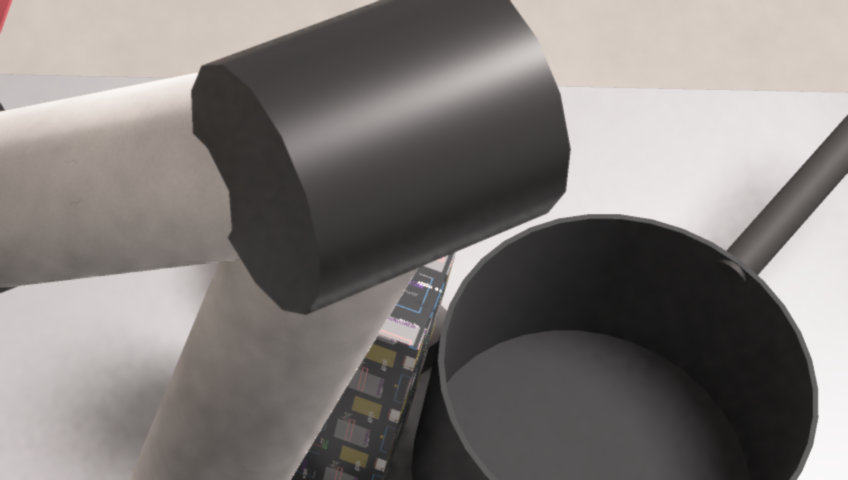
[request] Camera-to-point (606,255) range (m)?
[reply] 1.31 m
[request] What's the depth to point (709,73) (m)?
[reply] 2.46 m
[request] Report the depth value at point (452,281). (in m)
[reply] 1.38 m
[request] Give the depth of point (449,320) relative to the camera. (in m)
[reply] 1.23 m
